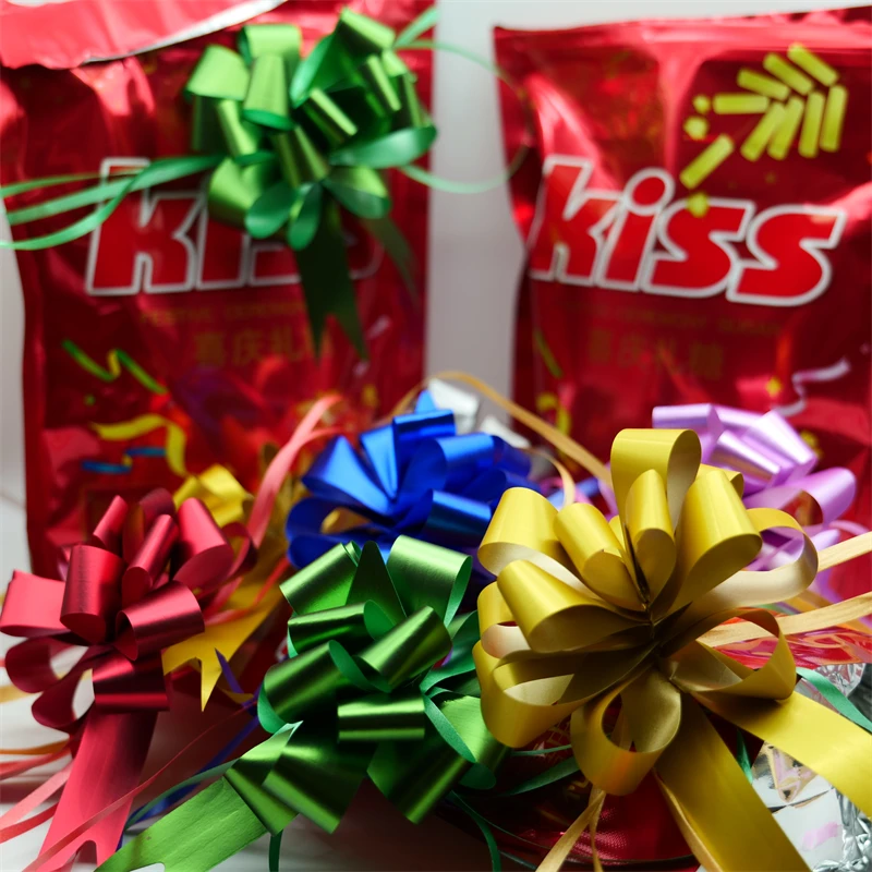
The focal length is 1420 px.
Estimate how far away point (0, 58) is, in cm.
59.8
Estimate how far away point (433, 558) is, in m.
0.504
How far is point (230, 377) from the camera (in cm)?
68.2
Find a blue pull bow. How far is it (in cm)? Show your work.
Position in the image: (404, 485)
Opposite edges: (289, 516), (524, 455)
Span in pixels = √((524 - 289)² + (516 - 455)²) = 243 px
Real span ≈ 9.8 cm
Distance = focal length · real span / span in pixels = 1420 · 9.8 / 243 = 57.3 cm
